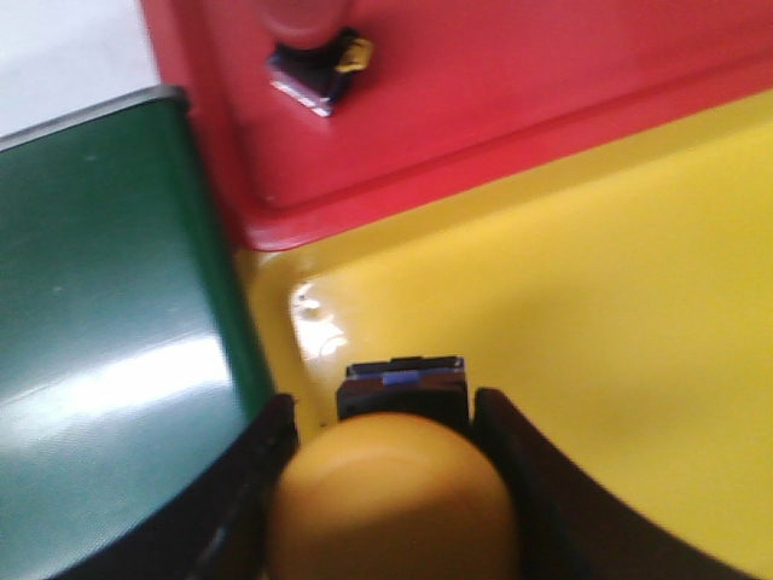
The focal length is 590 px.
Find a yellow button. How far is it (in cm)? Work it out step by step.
Location: (390, 496)
Edge pixels: (274, 496), (509, 496)
Apparent size = 509 - 274 = 235 px
Actual size ~ 3.4 cm
Depth = focal length * actual size / apparent size = 590 * 3.4 / 235 = 8.5 cm
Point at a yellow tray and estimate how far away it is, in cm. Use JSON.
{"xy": [597, 280], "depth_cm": 28.7}
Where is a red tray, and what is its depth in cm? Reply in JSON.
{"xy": [476, 93], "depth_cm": 29.2}
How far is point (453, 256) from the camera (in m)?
0.285
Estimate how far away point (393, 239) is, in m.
0.275
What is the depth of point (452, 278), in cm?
28.4
